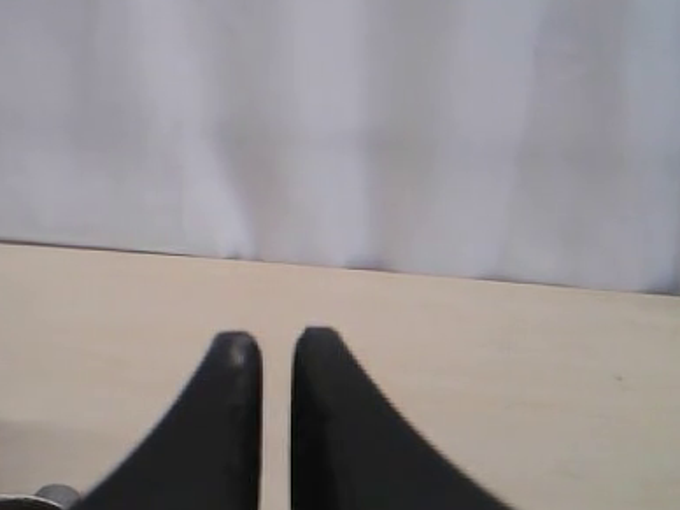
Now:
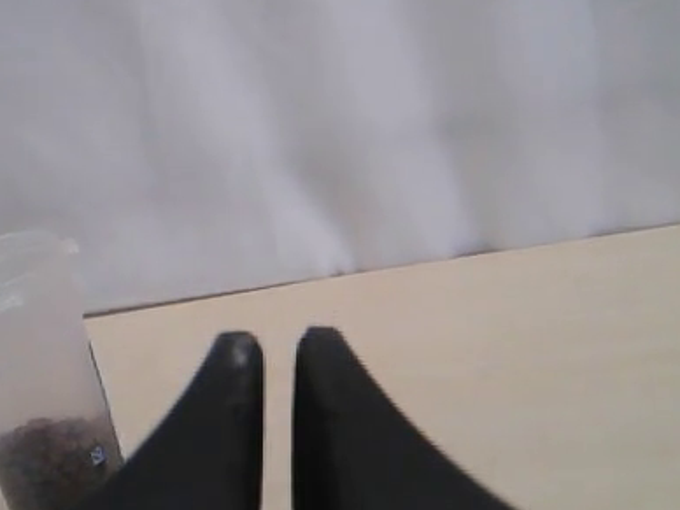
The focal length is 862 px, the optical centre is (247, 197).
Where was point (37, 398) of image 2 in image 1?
out of view
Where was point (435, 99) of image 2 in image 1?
[370, 112]
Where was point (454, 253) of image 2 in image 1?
[348, 263]
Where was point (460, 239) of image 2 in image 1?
[356, 251]
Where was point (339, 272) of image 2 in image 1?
[236, 256]
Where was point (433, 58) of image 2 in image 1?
[379, 73]
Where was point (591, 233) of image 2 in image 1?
[478, 275]
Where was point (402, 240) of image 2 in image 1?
[304, 240]
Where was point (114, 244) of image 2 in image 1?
[20, 174]
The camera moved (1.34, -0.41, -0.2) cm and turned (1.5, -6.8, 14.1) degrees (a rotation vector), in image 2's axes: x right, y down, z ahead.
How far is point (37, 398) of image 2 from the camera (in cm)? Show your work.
Same point in image 1: out of view, so can't triangulate
Depth by eye: about 41.5 cm
